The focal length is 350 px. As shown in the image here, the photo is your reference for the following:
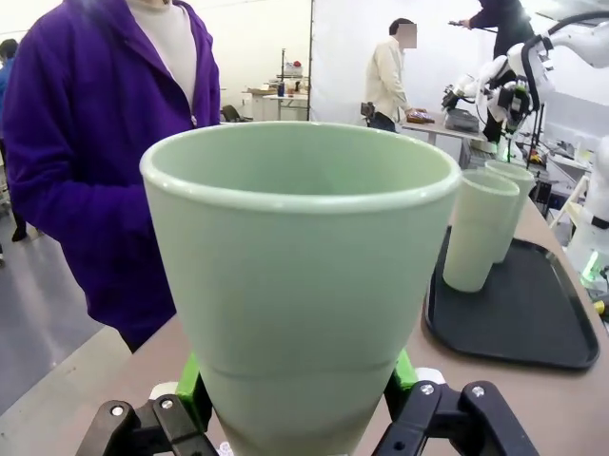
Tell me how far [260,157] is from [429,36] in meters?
3.541

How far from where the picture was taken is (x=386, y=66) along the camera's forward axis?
235.8 cm

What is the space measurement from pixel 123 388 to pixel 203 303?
12.13 inches

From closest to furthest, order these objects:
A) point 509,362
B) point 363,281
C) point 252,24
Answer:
point 363,281 → point 509,362 → point 252,24

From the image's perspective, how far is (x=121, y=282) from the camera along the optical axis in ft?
1.657

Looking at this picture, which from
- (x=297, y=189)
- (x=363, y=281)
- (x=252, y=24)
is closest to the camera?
(x=363, y=281)

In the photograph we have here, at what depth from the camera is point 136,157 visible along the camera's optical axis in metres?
0.475

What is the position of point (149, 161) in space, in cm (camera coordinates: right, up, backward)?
(-3.2, 1.5, -6.8)

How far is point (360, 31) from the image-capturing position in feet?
9.806

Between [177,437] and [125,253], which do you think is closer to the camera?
[177,437]

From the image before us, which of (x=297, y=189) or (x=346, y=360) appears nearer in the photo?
(x=346, y=360)

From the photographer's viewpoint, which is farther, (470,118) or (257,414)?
(470,118)

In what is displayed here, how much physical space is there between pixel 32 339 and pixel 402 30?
10.626 feet

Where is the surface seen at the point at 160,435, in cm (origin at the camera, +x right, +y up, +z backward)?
(-4.0, -5.9, -8.3)

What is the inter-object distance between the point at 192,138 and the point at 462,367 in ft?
1.187

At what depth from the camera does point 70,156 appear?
424mm

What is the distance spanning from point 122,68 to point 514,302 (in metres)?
0.663

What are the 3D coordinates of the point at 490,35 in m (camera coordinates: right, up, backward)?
(1.844, 1.920, -2.588)

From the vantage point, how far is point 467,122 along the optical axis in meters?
1.996

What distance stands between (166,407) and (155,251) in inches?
17.92

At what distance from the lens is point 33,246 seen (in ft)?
7.080

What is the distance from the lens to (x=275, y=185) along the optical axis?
115 millimetres

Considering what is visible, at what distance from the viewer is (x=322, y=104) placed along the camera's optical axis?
11.039ft
